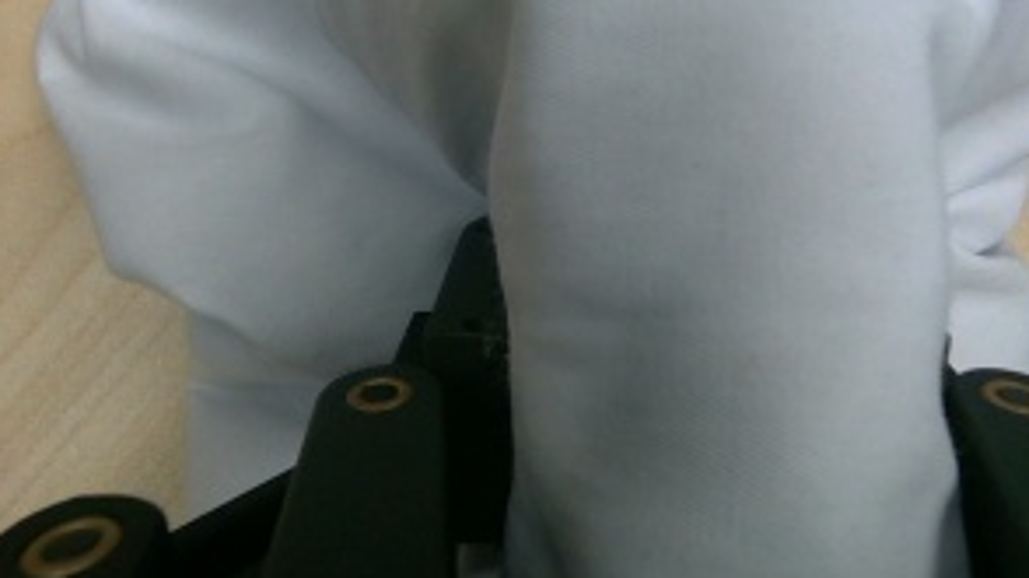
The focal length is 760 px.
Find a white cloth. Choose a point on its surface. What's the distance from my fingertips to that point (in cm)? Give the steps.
Where the fingertips would meet: pixel (653, 268), depth ≈ 11.2 cm
White cloth: pixel (712, 36), depth ≈ 6.0 cm
Forward = object depth - fingertip depth = 6.0 - 11.2 = -5.2 cm
Right of the fingertips ≈ 0.0 cm
Down from the fingertips ≈ -2.1 cm
Total distance = √(forward² + right² + down²) = √((-5.2)² + 0.0² + (-2.1)²) = 5.6 cm
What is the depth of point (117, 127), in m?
0.100
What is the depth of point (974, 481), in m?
0.064
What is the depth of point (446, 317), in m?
0.084
